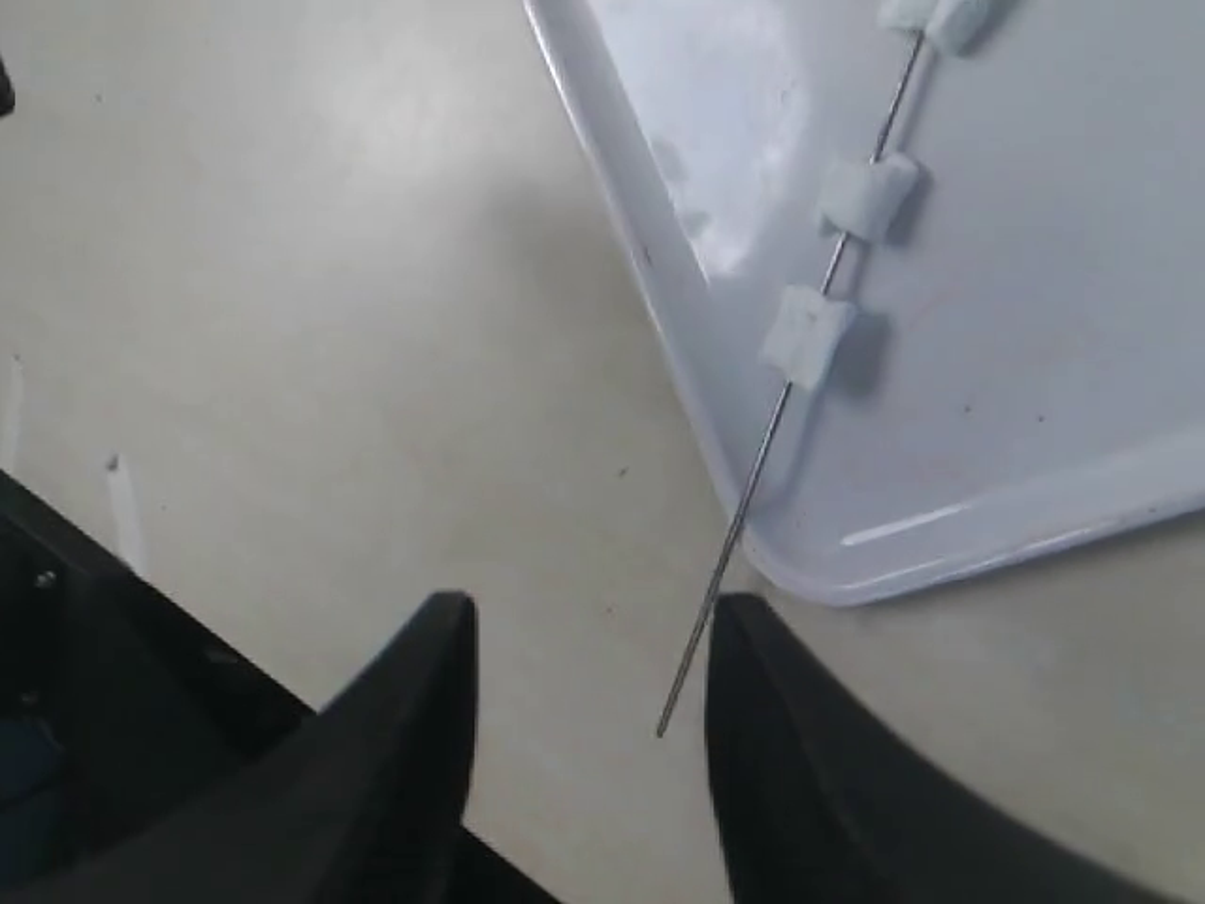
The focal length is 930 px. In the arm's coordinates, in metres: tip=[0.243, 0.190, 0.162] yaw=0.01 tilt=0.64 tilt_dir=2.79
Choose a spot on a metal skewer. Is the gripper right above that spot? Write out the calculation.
Metal skewer: pixel (910, 66)
Where the gripper would land: (934, 465)
Gap right in the image ≈ -0.016 m
Gap up in the image ≈ 0.108 m
Image right, in the arm's axes = (cos(yaw), sin(yaw)) = (cos(0.01), sin(0.01)) = (1.000, 0.010)
Image up, in the arm's axes = (-sin(yaw), cos(yaw)) = (-0.010, 1.000)
Move = gap right × image right + gap up × image up = -0.016 × (1.000, 0.010) + 0.108 × (-0.010, 1.000) = (-0.017, 0.108) m
New position = tip + move = (0.243, 0.190) + (-0.017, 0.108) = (0.226, 0.298) m
Length of the move = √((-0.017)² + 0.108²) = 0.109 m
Lined up (within 0.02 m)? 0.109 ≥ 0.02, so no
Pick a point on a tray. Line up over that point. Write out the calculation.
Tray: pixel (1010, 413)
Where the gripper would land: (934, 465)
Gap right in the image ≈ 0.017 m
Gap up in the image ≈ 0.017 m
Image right, in the arm's axes = (cos(yaw), sin(yaw)) = (cos(0.01), sin(0.01)) = (1.000, 0.010)
Image up, in the arm's axes = (-sin(yaw), cos(yaw)) = (-0.010, 1.000)
Move = gap right × image right + gap up × image up = 0.017 × (1.000, 0.010) + 0.017 × (-0.010, 1.000) = (0.017, 0.017) m
New position = tip + move = (0.243, 0.190) + (0.017, 0.017) = (0.260, 0.207) m
Length of the move = √(0.017² + 0.017²) = 0.024 m
Already lined up (within 0.02 m)? 0.024 ≥ 0.02, so no
